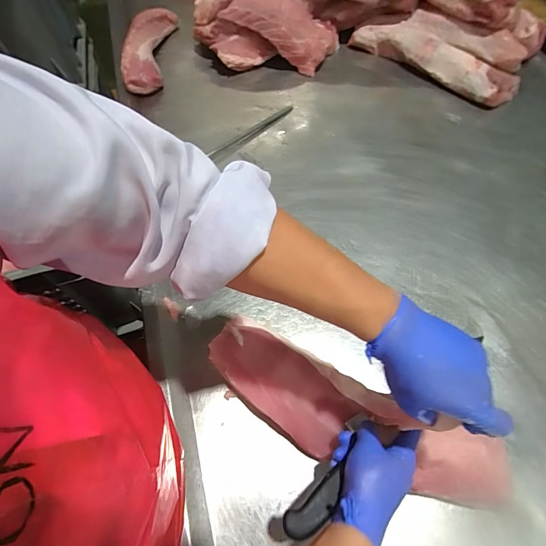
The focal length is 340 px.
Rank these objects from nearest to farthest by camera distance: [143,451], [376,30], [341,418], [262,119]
[143,451], [341,418], [262,119], [376,30]

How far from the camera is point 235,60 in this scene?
3.128 feet

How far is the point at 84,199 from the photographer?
8.88 inches

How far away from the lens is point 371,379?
54.0 cm

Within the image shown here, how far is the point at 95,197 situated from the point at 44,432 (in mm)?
152

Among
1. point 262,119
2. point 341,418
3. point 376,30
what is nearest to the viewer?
point 341,418

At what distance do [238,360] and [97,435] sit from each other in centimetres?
27.5

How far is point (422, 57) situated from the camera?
0.942 m

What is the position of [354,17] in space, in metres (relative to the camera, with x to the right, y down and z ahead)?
(0.247, -0.776, 1.044)

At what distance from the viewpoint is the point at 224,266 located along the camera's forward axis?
0.277m

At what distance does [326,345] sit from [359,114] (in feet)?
2.075

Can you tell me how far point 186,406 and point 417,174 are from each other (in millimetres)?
662

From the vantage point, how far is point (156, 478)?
287 mm

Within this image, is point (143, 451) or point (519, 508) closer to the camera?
point (143, 451)

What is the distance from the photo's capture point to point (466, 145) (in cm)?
82.1

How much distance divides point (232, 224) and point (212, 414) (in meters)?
0.353

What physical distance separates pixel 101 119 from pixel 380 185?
625 millimetres

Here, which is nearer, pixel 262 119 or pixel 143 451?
pixel 143 451

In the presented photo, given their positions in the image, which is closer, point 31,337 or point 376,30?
point 31,337

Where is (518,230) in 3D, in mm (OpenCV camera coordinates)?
(490, -84, 685)

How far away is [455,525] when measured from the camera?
438 millimetres

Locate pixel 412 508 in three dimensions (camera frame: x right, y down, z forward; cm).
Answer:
(18.3, 30.8, 45.0)

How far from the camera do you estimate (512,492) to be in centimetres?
45.4
